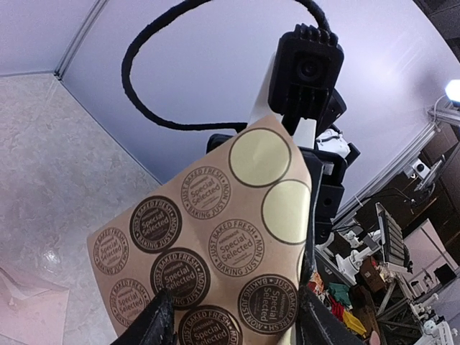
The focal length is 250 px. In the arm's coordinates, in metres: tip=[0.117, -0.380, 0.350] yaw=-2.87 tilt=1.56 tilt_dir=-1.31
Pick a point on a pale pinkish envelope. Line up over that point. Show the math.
Pale pinkish envelope: pixel (32, 302)
Going straight down, the gripper lands at: (233, 298)
Offset right in the image ≈ -0.089 m
Offset up in the image ≈ 0.085 m
Image right, in the arm's axes = (cos(yaw), sin(yaw)) = (cos(-2.87), sin(-2.87)) = (-0.963, -0.268)
Image up, in the arm's axes = (-sin(yaw), cos(yaw)) = (0.268, -0.963)
Move = offset right × image right + offset up × image up = -0.089 × (-0.963, -0.268) + 0.085 × (0.268, -0.963) = (0.108, -0.058) m
Target = tip + move = (0.117, -0.380) + (0.108, -0.058) = (0.225, -0.438) m
Distance to move = √(0.108² + (-0.058)²) = 0.123 m
Lined up before moving (within 0.02 m)? 0.123 ≥ 0.02, so no
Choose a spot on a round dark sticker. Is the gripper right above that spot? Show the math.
Round dark sticker: pixel (155, 224)
Going straight down, the gripper lands at: (233, 298)
Offset right in the image ≈ -0.039 m
Offset up in the image ≈ 0.019 m
Image right, in the arm's axes = (cos(yaw), sin(yaw)) = (cos(-2.87), sin(-2.87)) = (-0.963, -0.268)
Image up, in the arm's axes = (-sin(yaw), cos(yaw)) = (0.268, -0.963)
Move = offset right × image right + offset up × image up = -0.039 × (-0.963, -0.268) + 0.019 × (0.268, -0.963) = (0.043, -0.008) m
Target = tip + move = (0.117, -0.380) + (0.043, -0.008) = (0.160, -0.388) m
Distance to move = √(0.043² + (-0.008)²) = 0.044 m
Lined up (within 0.02 m)? 0.044 ≥ 0.02, so no
